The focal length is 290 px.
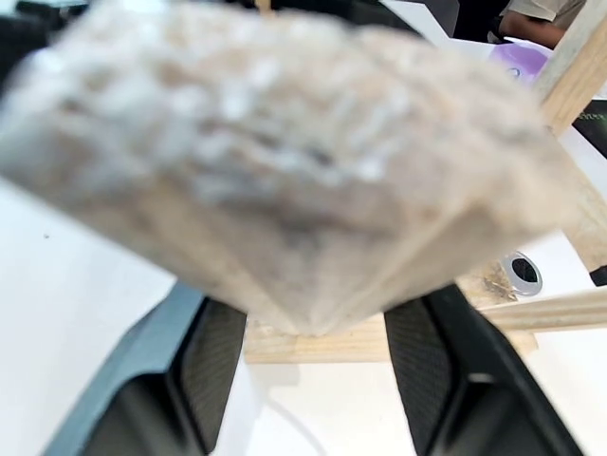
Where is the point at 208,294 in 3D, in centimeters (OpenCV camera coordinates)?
(-2.2, 1.1, 6.4)

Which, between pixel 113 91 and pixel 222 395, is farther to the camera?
pixel 222 395

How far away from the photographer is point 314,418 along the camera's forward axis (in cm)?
20.4

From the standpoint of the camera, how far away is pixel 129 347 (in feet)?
0.187

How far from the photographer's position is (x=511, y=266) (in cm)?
28.3

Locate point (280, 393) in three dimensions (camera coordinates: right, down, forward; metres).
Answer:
(-0.019, 0.110, 0.210)

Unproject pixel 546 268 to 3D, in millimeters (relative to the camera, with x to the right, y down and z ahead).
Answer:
(241, 25, 289)

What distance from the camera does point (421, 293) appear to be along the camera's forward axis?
66 millimetres

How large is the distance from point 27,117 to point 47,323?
25.5 cm

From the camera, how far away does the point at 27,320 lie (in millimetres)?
221

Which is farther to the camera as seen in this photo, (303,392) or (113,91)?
(303,392)

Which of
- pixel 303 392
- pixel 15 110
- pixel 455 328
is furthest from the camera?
pixel 303 392

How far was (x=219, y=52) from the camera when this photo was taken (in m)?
0.045

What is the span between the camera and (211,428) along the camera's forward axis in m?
0.068

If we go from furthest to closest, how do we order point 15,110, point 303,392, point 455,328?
point 303,392 → point 455,328 → point 15,110

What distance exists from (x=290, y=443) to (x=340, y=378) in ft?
0.177

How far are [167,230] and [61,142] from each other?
0.059ft

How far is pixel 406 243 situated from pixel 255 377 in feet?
0.653

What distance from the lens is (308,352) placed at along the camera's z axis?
22.7cm

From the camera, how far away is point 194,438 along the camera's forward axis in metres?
0.063

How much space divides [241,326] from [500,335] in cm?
6.5

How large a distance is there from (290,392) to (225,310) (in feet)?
0.554

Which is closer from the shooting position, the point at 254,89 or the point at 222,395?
the point at 254,89
